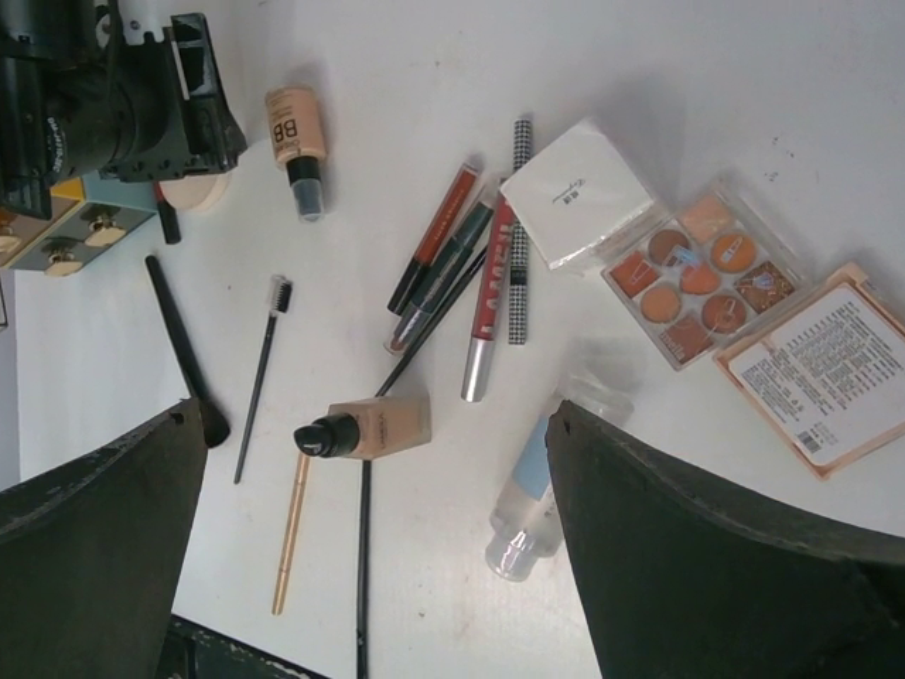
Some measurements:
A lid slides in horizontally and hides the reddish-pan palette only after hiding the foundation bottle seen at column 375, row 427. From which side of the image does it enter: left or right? left
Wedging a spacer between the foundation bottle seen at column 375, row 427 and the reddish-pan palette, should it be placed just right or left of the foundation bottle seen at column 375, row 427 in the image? right
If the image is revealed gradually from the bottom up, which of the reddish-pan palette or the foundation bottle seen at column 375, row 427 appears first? the foundation bottle
